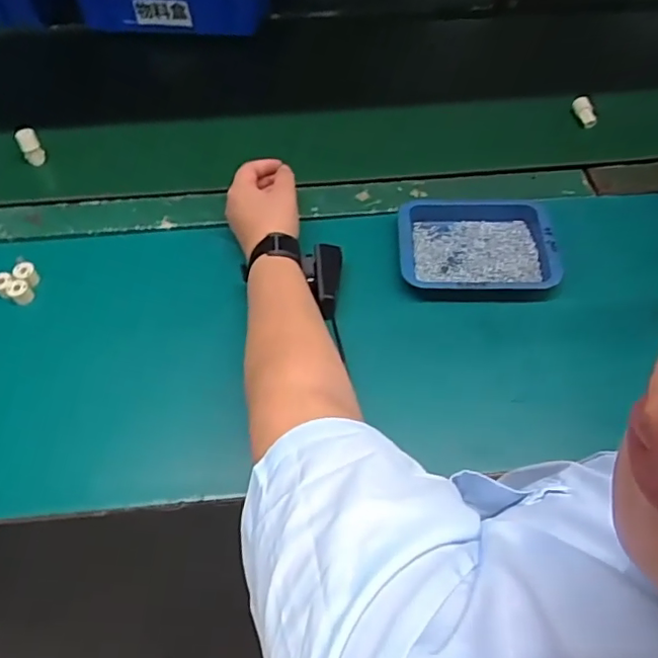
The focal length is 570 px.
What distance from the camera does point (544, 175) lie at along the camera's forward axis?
0.668 meters

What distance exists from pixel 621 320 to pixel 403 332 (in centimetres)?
21.0

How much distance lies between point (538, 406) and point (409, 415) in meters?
0.116

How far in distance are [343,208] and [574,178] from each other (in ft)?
0.895

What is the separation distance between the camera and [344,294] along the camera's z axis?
57.5cm

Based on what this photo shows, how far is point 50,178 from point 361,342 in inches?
19.22

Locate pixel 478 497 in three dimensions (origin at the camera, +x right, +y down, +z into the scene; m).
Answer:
(0.084, 0.095, 0.323)

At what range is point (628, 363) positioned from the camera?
0.525 m

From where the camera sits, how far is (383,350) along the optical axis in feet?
1.792

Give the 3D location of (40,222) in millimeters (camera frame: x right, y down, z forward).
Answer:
(-324, -120, 644)

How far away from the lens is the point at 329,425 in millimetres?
336

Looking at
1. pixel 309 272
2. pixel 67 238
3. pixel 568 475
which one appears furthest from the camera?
pixel 67 238

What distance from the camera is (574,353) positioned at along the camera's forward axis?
1.779 ft

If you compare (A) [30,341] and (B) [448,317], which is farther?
(A) [30,341]

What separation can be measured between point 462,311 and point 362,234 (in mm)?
139

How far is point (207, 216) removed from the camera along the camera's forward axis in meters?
0.633

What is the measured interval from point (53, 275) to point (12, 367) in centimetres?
14.5

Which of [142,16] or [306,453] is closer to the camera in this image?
[306,453]

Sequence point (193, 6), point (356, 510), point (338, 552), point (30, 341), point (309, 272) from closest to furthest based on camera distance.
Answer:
point (338, 552) < point (356, 510) < point (309, 272) < point (30, 341) < point (193, 6)

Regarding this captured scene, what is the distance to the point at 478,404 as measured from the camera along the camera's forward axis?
0.514 meters

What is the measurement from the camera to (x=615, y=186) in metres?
0.656

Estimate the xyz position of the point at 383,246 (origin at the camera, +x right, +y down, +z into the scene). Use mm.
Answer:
(58, -89, 617)

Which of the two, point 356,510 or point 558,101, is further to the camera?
point 558,101
